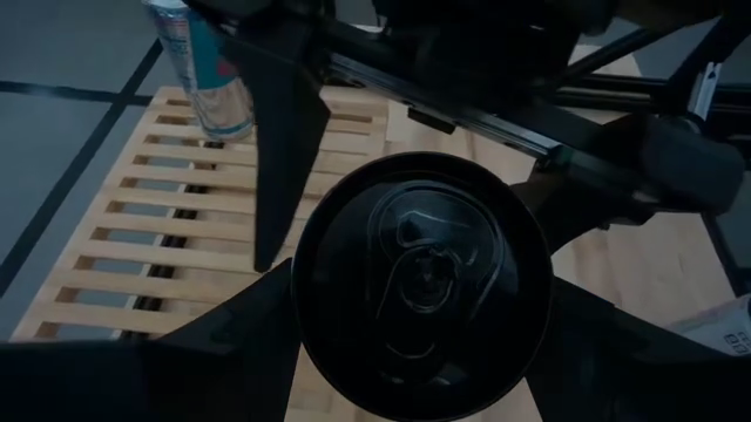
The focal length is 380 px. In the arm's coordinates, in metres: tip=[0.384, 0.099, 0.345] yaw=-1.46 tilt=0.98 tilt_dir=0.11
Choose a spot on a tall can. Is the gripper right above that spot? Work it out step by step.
Tall can: pixel (207, 74)
Where the gripper would land: (413, 281)
Offset right in the picture ≈ -0.151 m
Offset up in the picture ≈ 0.227 m
Picture right, in the arm's axes = (cos(yaw), sin(yaw)) = (cos(-1.46), sin(-1.46)) = (0.111, -0.994)
Picture up, in the arm's axes = (-sin(yaw), cos(yaw)) = (0.994, 0.111)
Move = offset right * picture right + offset up * picture up = -0.151 * (0.111, -0.994) + 0.227 * (0.994, 0.111) = (0.209, 0.175) m
Target = tip + move = (0.384, 0.099) + (0.209, 0.175) = (0.593, 0.274) m
Distance to move = sqrt(0.209^2 + 0.175^2) = 0.273 m
Lined up (within 0.02 m)? 0.273 >= 0.02, so no
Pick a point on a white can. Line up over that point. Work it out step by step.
White can: pixel (718, 328)
Where the gripper would land: (413, 281)
Offset right in the picture ≈ 0.294 m
Offset up in the picture ≈ 0.066 m (measured in the arm's xy plane; from this camera angle, the point appears below the landing spot)
Picture right, in the arm's axes = (cos(yaw), sin(yaw)) = (cos(-1.46), sin(-1.46)) = (0.111, -0.994)
Picture up, in the arm's axes = (-sin(yaw), cos(yaw)) = (0.994, 0.111)
Move = offset right * picture right + offset up * picture up = 0.294 * (0.111, -0.994) + 0.066 * (0.994, 0.111) = (0.098, -0.285) m
Target = tip + move = (0.384, 0.099) + (0.098, -0.285) = (0.482, -0.186) m
Distance to move = sqrt(0.098^2 + (-0.285)^2) = 0.301 m
Lined up before moving (within 0.02 m)? 0.301 >= 0.02, so no
